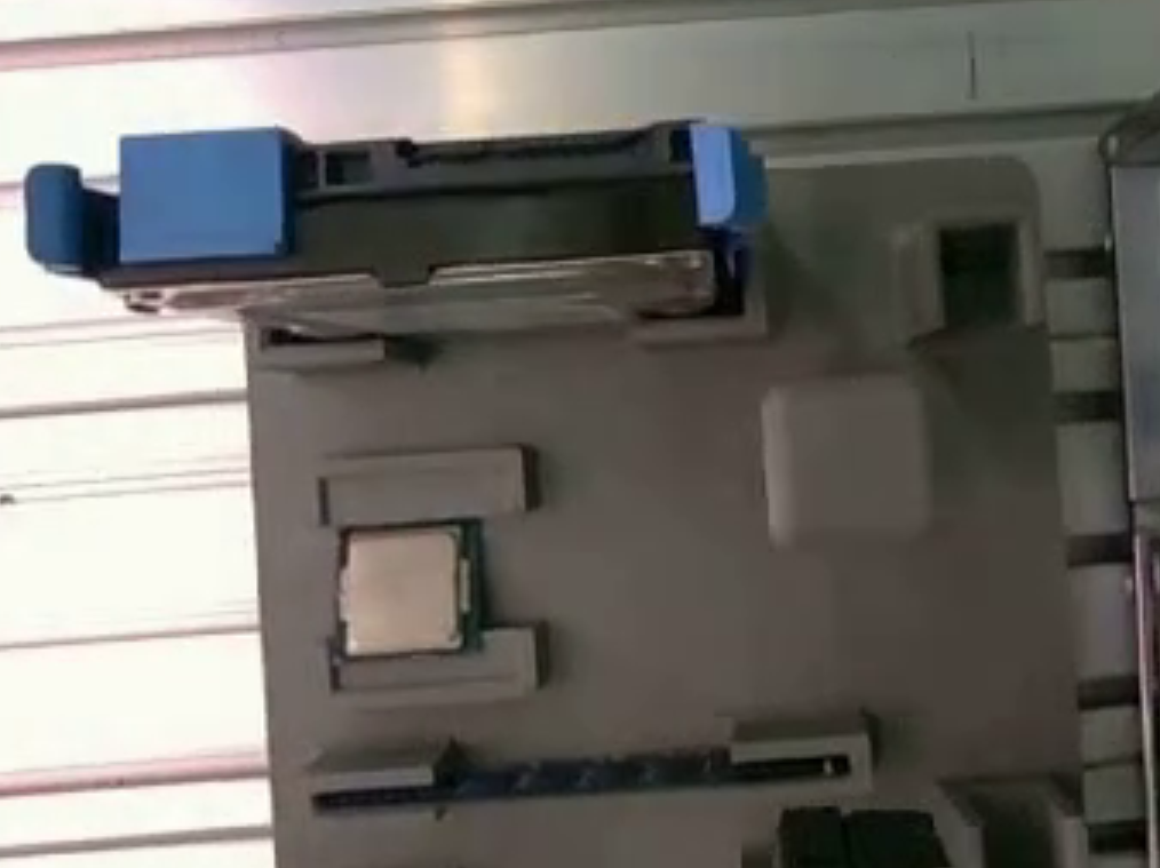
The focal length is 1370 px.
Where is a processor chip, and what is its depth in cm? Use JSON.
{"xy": [403, 584], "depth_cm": 35.5}
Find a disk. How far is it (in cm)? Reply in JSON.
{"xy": [410, 214], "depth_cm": 22.1}
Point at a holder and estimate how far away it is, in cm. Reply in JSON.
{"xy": [670, 639], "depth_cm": 36.5}
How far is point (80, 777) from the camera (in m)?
0.369
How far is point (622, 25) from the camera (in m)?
0.381
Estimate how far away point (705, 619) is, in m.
0.366
